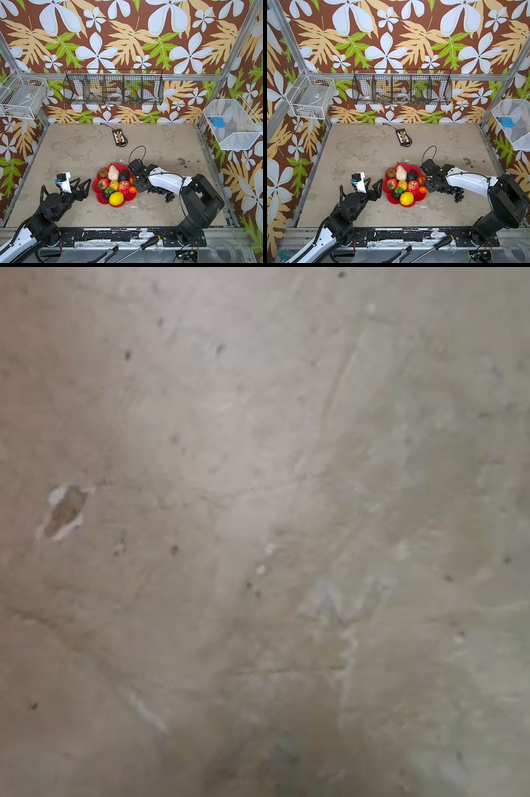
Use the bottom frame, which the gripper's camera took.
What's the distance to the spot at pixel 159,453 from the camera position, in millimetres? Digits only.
103
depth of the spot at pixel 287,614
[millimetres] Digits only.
118
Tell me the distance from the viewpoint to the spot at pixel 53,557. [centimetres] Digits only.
9.8
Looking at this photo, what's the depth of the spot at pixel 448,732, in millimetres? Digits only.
138
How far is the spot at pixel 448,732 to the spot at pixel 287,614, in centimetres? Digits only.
4.2
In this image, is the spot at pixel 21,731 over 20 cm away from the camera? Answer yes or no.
No.
